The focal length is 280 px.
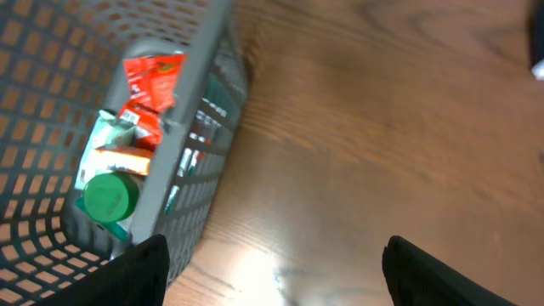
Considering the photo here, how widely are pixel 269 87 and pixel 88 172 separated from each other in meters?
0.318

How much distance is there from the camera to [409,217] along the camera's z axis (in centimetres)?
42.6

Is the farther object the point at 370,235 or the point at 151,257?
the point at 370,235

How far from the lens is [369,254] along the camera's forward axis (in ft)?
1.404

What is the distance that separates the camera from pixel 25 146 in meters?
0.361

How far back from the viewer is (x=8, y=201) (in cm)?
36.1

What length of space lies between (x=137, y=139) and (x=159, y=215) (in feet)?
0.905

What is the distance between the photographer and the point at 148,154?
0.398 meters

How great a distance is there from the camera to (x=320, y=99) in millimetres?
461

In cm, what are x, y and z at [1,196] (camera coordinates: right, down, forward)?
(-35.1, 5.6, 35.2)

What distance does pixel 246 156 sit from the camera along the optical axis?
46.5cm

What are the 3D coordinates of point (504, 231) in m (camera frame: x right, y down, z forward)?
(0.343, 0.117, 0.407)

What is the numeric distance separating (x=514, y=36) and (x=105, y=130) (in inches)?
25.98

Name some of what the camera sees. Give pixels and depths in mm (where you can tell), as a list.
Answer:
- grey mesh basket (34, 102)
- red packet (149, 75): 427 mm
- green-capped bottle (109, 197): 352 mm

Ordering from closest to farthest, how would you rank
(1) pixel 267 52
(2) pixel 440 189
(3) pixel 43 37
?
(3) pixel 43 37 → (2) pixel 440 189 → (1) pixel 267 52

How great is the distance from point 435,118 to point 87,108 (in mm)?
549

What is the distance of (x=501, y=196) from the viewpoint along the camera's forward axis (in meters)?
0.412

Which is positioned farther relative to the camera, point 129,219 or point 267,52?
point 267,52
